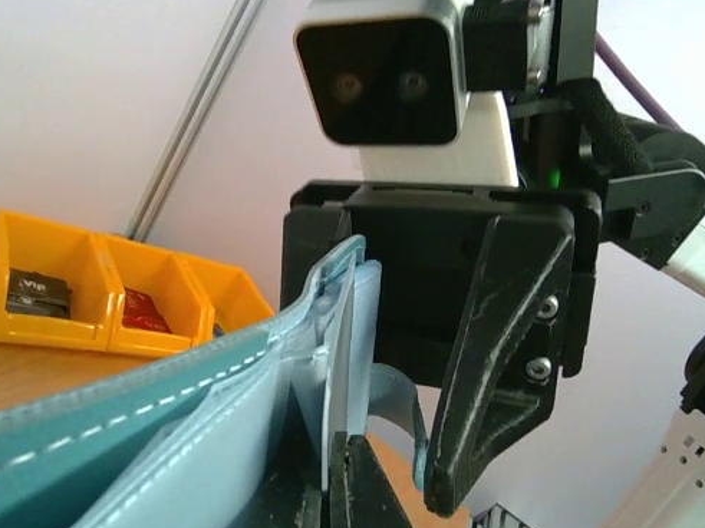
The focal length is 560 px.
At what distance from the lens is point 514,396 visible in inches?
6.60

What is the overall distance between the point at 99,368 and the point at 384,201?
54.7 cm

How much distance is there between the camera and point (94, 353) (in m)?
0.631

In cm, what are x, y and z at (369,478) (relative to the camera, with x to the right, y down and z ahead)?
(0.2, 2.9, 7.6)

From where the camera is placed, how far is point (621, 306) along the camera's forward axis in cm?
75.4

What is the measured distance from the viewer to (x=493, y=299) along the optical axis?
14.0 centimetres

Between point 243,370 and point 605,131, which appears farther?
point 605,131

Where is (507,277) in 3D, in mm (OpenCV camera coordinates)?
(39, 3, 144)

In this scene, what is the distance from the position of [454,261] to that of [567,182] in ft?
0.326

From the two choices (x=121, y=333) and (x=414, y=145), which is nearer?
(x=414, y=145)

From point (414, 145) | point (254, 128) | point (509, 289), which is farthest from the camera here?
point (254, 128)

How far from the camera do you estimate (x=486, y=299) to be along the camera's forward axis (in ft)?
0.460

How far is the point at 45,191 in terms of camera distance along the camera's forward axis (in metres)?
0.730

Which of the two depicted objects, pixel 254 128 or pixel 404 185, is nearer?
pixel 404 185

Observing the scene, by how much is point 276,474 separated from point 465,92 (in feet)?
0.394

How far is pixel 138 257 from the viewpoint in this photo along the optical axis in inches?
29.67

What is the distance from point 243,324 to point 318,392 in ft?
2.508

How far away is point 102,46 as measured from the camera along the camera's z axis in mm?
673

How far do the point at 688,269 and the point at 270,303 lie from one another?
0.693m

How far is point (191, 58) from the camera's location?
0.828m

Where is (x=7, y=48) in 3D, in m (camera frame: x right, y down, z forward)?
(-0.362, -0.227, 0.567)

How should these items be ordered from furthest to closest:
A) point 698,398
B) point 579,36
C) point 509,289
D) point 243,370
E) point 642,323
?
point 642,323 > point 698,398 > point 579,36 > point 509,289 > point 243,370

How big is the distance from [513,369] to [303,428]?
0.336 ft
